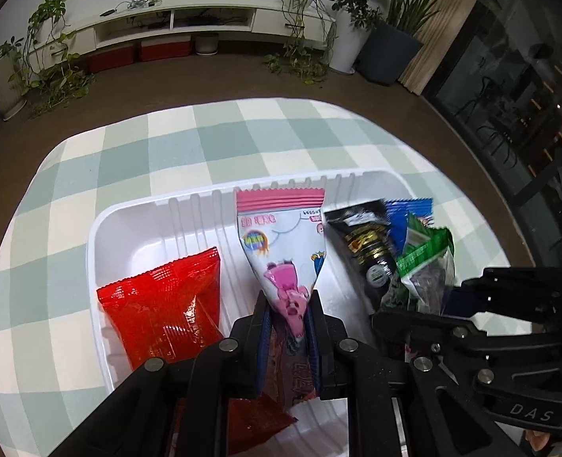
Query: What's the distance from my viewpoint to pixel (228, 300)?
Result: That's 16.8 centimeters.
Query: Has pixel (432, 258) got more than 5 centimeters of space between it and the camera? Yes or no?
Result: Yes.
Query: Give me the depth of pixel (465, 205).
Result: Roughly 31.3 centimeters.
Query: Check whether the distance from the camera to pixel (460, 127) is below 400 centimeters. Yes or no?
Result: Yes.
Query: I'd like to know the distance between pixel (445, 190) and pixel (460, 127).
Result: Around 254.6 centimeters, point to point.
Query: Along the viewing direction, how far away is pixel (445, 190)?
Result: 31.3 centimeters from the camera.
